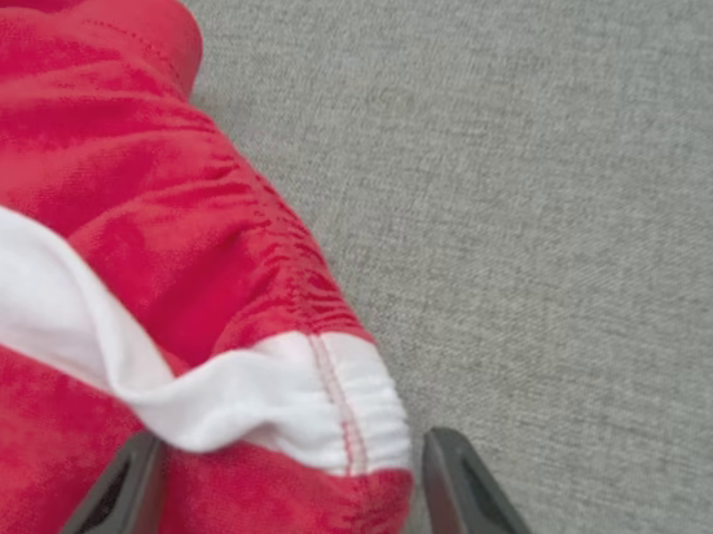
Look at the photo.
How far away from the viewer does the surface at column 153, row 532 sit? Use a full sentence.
The surface at column 153, row 532 appears at a camera distance of 8.6 centimetres.
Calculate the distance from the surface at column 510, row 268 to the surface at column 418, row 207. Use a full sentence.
The direct distance between the surface at column 510, row 268 and the surface at column 418, row 207 works out to 2.4 centimetres.
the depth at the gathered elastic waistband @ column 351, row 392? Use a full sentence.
The distance between the lens and the gathered elastic waistband @ column 351, row 392 is 8.8 centimetres.
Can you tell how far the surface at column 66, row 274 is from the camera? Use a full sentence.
The surface at column 66, row 274 has a depth from the camera of 9.0 centimetres.
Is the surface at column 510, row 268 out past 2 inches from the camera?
Yep
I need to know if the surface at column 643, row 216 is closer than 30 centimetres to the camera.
Yep
